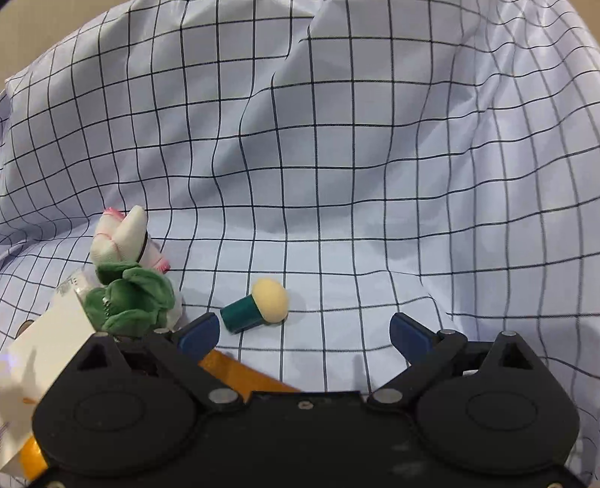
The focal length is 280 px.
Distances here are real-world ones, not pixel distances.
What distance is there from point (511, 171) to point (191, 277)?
314mm

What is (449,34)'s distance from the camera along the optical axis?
153 mm

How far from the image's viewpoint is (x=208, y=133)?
0.243m

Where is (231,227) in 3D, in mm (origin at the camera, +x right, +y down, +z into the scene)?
(-72, -17, 291)

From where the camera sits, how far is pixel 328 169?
239mm

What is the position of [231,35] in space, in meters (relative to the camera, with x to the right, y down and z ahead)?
(-0.061, -0.181, 0.191)

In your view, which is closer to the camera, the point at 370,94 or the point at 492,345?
the point at 492,345

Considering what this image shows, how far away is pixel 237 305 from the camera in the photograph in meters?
0.225

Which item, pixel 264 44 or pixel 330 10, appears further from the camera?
pixel 264 44

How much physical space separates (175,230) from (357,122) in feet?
0.733

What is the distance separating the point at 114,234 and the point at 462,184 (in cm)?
31.1

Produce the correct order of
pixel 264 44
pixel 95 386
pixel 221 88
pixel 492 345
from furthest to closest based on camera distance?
pixel 221 88
pixel 264 44
pixel 492 345
pixel 95 386

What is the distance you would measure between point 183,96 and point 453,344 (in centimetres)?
27.4

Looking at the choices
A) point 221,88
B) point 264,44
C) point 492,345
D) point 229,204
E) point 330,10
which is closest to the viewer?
point 492,345

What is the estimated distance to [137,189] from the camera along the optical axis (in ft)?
0.910

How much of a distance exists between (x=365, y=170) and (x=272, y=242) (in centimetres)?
11.9

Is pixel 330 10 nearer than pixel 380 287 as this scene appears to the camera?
Yes

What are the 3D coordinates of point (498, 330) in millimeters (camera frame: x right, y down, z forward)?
(154, 67, 172)

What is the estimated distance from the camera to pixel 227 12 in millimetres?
177

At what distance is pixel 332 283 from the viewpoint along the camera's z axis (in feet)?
0.868

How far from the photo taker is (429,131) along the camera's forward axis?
8.32 inches

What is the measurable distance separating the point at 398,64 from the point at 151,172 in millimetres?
259

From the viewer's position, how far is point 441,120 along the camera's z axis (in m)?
0.204
